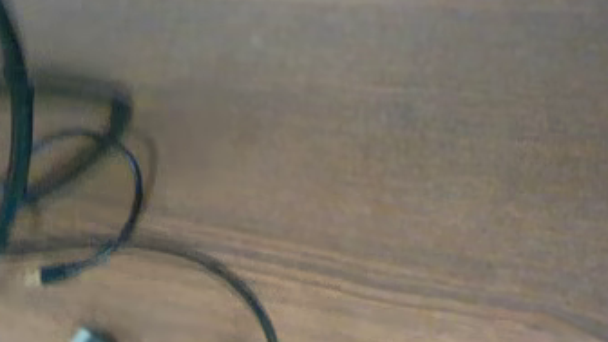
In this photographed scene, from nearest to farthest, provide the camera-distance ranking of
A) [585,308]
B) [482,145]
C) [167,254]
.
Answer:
[585,308]
[167,254]
[482,145]

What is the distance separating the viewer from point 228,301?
1.413 ft

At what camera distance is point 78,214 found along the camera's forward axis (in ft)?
1.542

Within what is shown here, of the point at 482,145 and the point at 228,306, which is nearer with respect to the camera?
the point at 228,306

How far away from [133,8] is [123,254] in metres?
0.261

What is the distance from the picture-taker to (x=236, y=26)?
21.71 inches

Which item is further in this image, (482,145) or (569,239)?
(482,145)

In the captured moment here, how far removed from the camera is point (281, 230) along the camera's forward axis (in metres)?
0.454

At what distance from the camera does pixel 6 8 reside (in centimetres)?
58.7

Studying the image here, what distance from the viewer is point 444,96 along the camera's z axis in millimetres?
501

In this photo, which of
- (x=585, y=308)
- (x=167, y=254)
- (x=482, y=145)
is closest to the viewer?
(x=585, y=308)

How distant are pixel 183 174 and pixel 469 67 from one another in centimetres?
25.5

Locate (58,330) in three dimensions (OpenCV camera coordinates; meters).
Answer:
(-0.187, 0.122, 0.426)

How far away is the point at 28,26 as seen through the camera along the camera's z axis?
22.57 inches

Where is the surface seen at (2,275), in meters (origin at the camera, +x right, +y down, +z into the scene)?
(-0.245, 0.086, 0.449)

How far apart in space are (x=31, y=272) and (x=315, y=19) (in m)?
0.334

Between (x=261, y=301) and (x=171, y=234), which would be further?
(x=171, y=234)

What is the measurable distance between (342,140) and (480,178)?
0.353ft

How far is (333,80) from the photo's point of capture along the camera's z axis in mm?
516

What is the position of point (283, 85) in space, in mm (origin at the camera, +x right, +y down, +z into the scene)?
(-20, -74, 517)

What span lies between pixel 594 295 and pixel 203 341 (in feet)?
0.877

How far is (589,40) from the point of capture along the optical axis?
0.518 metres
